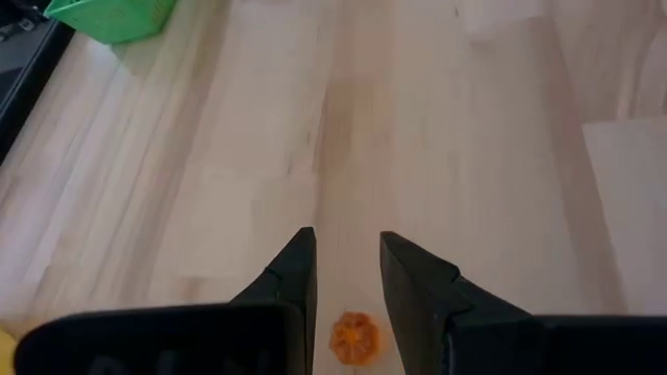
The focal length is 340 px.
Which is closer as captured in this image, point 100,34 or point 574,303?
point 574,303

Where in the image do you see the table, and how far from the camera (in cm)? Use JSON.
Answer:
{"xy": [448, 156], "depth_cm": 18.0}

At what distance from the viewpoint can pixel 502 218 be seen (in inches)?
6.21

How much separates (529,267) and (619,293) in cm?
3.1

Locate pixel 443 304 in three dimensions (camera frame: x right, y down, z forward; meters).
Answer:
(0.021, 0.022, 0.066)

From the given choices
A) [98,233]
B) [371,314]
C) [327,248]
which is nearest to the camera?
[371,314]

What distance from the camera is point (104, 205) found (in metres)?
0.271

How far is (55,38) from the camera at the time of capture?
0.429 metres

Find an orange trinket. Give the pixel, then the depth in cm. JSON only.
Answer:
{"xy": [353, 339], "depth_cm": 15.3}

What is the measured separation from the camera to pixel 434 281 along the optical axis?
7.3 centimetres

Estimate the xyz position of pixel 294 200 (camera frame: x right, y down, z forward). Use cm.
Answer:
(-2.5, 0.6, 20.5)

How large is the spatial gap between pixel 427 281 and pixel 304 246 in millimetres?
33

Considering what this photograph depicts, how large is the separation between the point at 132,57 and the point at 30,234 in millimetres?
199

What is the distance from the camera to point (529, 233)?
5.93 inches

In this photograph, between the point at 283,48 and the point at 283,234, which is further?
the point at 283,48

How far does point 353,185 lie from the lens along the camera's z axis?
0.637 ft

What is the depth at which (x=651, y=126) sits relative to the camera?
0.151 meters

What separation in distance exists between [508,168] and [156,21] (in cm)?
36.8

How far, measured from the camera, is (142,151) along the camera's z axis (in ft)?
0.926
